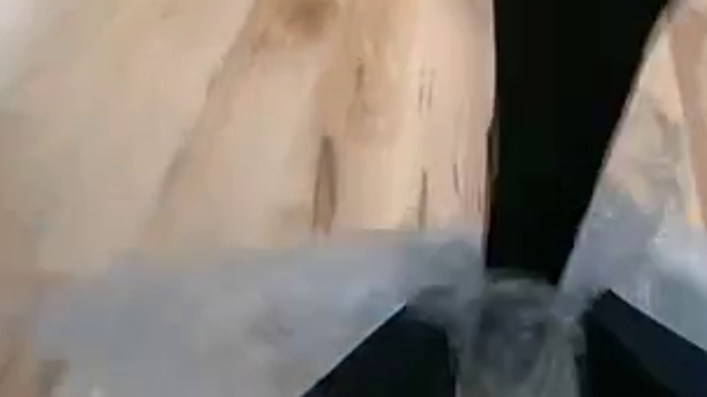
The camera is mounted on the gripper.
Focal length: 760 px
- true distance the spot at pixel (271, 124) to the spot at pixel (351, 26): 3 inches.
- the spot at pixel (351, 26) observed depth: 14 inches.
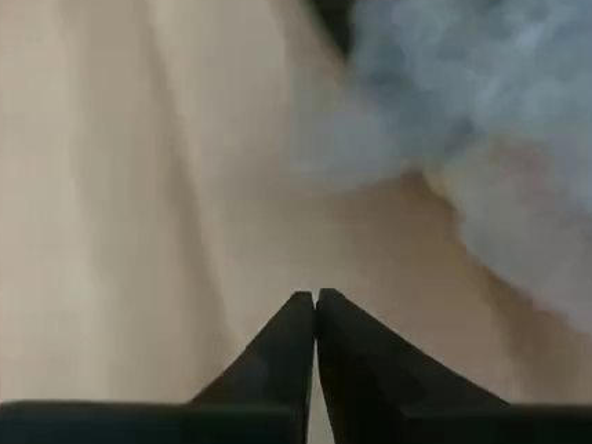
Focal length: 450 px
- true distance the spot at pixel (55, 112) to the spot at pixel (22, 224): 2 inches.
- the spot at pixel (536, 392) observed depth: 5 inches.
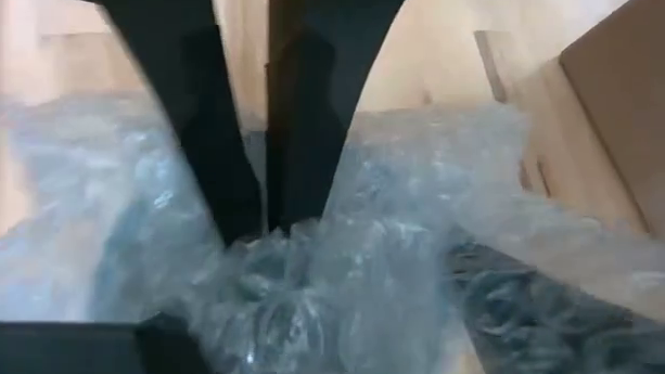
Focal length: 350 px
- true distance the spot at pixel (503, 16) to the spot at pixel (239, 17): 8 inches.
- the spot at pixel (80, 71) observed depth: 8 inches.
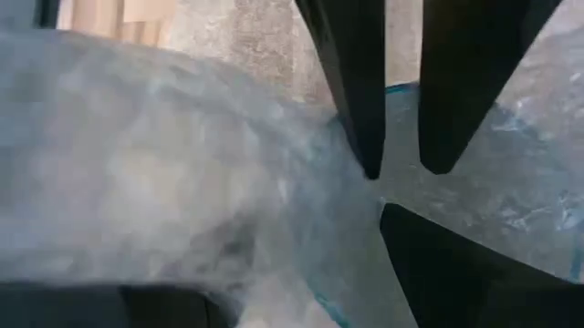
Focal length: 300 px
- true distance the spot at pixel (146, 15) to the spot at pixel (427, 104): 9 inches.
- the spot at pixel (423, 259) observed depth: 3 inches.
